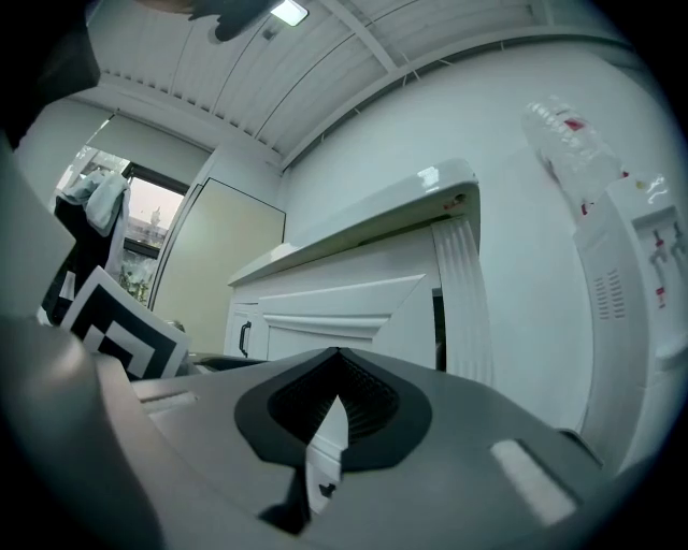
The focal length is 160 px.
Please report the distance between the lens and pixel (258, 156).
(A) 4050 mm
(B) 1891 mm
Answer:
B
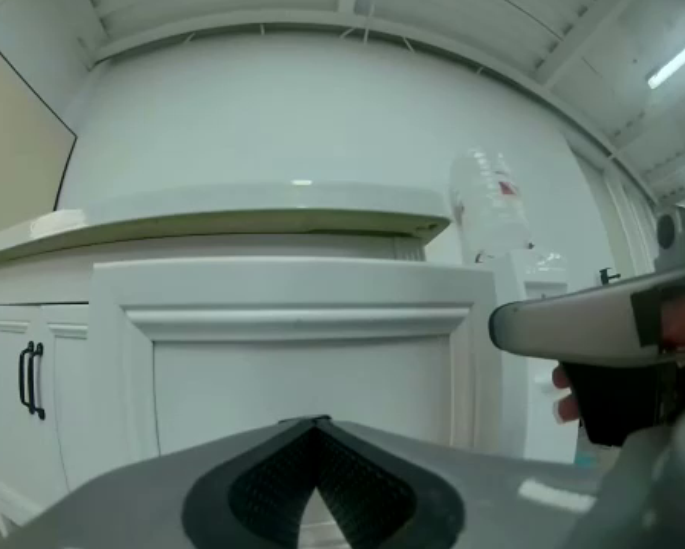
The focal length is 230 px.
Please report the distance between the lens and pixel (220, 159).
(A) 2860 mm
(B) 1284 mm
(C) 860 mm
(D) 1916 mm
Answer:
C
